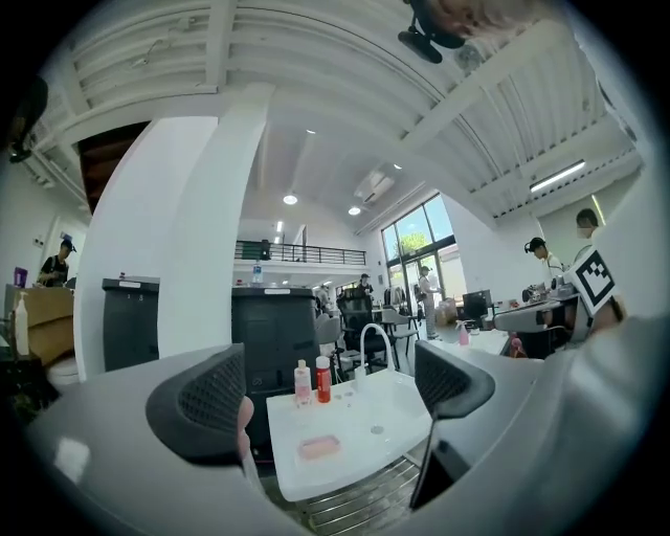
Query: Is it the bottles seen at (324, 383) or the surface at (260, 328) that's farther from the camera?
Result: The surface at (260, 328)
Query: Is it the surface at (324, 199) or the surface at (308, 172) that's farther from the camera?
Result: The surface at (324, 199)
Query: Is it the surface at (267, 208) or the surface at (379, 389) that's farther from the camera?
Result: The surface at (267, 208)
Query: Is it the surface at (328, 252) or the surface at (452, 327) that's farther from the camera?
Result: The surface at (328, 252)
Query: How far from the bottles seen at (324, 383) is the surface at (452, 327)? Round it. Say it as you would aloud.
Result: Four hundred forty-eight centimetres
